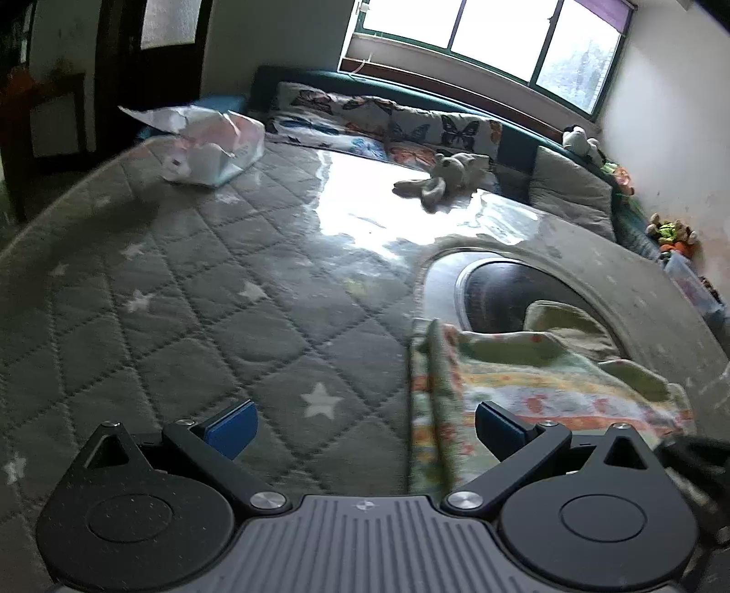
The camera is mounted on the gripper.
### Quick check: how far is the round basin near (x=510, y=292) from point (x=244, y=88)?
1851 millimetres

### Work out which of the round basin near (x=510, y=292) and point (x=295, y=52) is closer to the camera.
the round basin near (x=510, y=292)

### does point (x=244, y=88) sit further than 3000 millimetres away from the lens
no

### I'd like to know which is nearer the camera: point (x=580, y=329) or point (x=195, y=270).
point (x=195, y=270)

